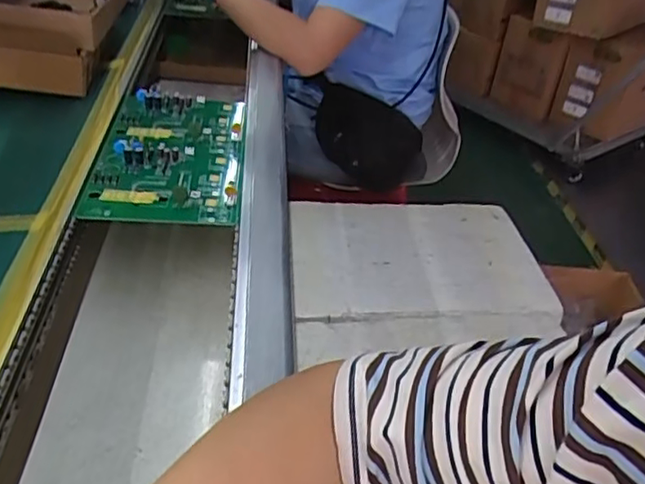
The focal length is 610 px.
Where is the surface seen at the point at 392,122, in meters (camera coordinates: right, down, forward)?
(0.131, -0.225, 1.151)

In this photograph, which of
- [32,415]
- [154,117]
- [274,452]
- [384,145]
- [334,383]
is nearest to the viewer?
[274,452]

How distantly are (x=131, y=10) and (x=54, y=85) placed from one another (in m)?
0.33

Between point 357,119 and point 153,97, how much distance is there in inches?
17.43

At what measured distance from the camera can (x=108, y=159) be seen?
2.211 ft

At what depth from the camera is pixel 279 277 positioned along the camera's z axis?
539 millimetres

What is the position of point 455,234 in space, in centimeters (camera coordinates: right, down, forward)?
(22.5, -1.3, 103.8)

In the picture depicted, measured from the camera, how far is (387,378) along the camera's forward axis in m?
0.34

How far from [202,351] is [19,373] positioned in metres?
0.18

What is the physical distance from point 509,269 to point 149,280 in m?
0.57

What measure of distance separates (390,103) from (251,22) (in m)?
0.32

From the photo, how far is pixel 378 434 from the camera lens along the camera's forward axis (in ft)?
1.04

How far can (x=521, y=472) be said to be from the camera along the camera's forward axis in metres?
0.27

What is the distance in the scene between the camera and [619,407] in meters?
0.24

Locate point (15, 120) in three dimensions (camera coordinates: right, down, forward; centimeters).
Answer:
(-35.6, -14.1, 71.1)

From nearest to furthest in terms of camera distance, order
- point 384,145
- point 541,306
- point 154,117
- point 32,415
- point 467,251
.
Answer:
1. point 32,415
2. point 154,117
3. point 541,306
4. point 467,251
5. point 384,145

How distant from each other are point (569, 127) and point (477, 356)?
7.810ft

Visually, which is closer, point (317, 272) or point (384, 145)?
point (317, 272)

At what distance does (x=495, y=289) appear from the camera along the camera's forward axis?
92.6 centimetres

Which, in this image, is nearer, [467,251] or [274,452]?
[274,452]

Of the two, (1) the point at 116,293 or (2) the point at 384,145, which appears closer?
(1) the point at 116,293

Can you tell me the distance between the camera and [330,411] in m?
0.35

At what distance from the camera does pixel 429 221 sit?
1.07 metres
